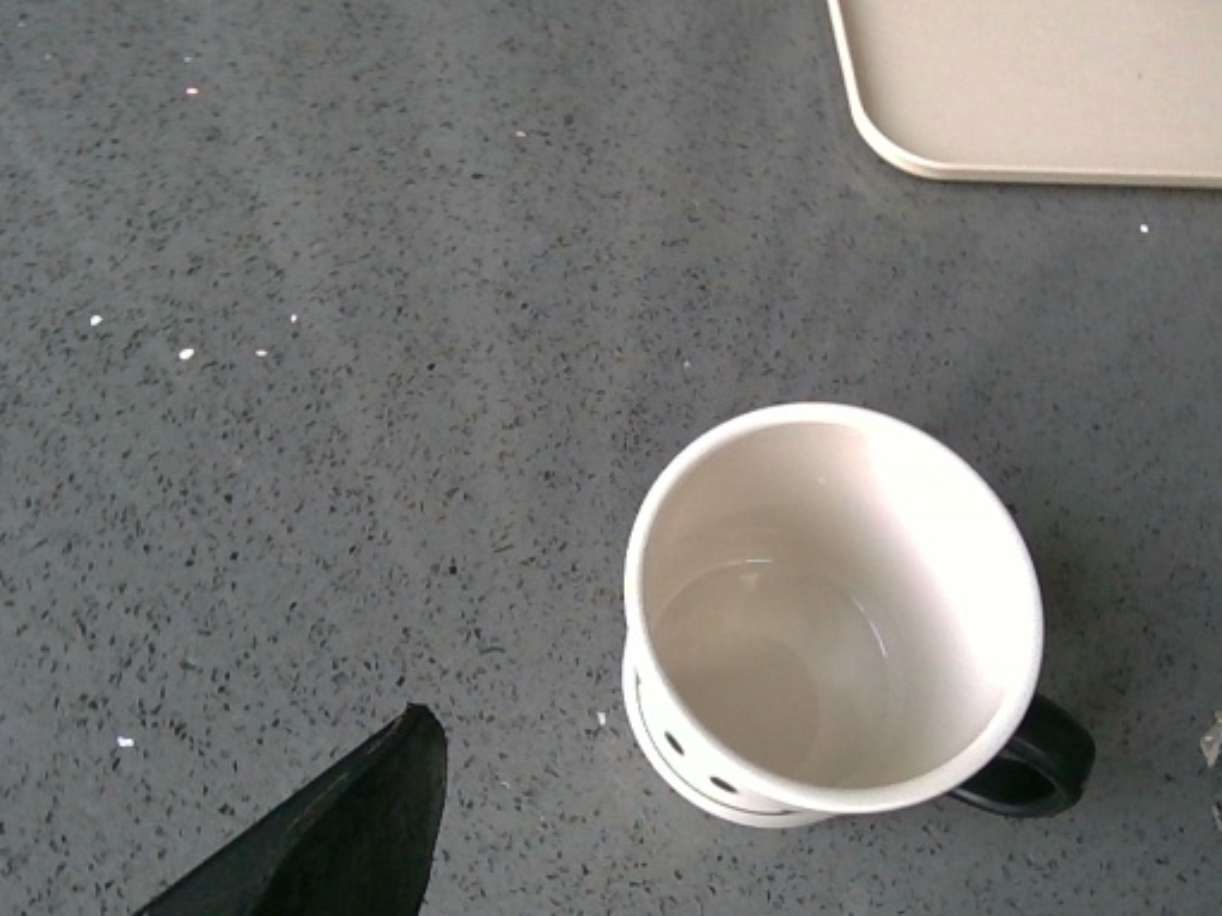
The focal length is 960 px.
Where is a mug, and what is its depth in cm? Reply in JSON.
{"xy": [831, 658], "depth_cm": 28.3}
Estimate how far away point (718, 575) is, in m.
0.28
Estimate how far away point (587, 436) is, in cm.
30.4
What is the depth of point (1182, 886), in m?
0.28
